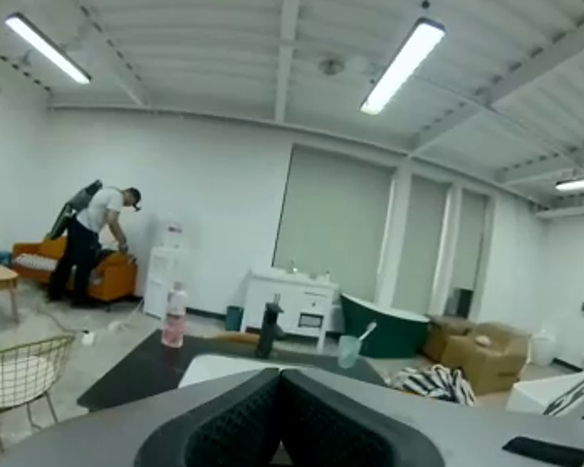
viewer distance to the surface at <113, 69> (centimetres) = 212
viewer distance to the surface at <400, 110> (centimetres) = 265
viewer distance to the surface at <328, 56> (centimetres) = 181
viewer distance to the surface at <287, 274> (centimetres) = 306
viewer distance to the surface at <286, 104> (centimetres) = 301
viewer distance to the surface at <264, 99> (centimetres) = 296
